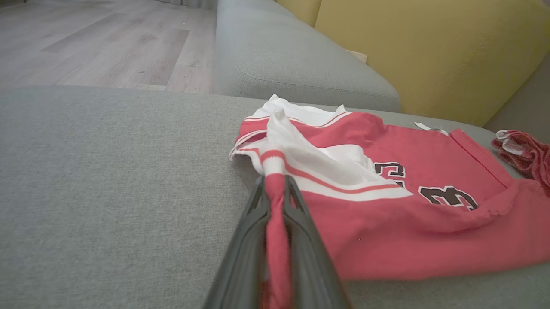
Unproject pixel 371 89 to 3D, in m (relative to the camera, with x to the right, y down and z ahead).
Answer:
(0.291, -0.224, 0.628)

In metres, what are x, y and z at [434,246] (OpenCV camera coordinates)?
(0.121, 0.063, 0.155)

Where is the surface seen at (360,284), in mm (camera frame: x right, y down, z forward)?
(62, 87, 148)

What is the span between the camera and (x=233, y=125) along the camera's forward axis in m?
0.262

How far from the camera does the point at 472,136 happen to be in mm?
437

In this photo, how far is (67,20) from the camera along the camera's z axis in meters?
1.539

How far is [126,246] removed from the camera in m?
0.135

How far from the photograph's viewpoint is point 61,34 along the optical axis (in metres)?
1.316

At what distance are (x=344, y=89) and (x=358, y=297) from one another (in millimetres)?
562

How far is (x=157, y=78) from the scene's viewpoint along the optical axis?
1.112 metres

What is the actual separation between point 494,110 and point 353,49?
610mm

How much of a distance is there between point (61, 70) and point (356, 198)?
4.877ft

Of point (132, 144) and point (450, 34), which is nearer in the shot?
point (132, 144)

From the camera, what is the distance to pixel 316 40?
88.6cm

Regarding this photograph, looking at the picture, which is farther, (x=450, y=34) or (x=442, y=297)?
(x=450, y=34)

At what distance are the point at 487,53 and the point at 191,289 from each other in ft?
2.702

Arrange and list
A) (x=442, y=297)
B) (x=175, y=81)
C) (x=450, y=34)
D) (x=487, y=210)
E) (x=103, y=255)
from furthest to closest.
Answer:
(x=175, y=81), (x=450, y=34), (x=487, y=210), (x=442, y=297), (x=103, y=255)

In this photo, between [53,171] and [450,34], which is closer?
[53,171]

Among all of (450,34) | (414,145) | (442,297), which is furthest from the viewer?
(450,34)

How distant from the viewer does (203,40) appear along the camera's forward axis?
1786 mm

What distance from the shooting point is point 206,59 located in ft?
4.826

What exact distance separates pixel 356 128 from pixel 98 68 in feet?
4.537

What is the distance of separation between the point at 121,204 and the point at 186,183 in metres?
0.049
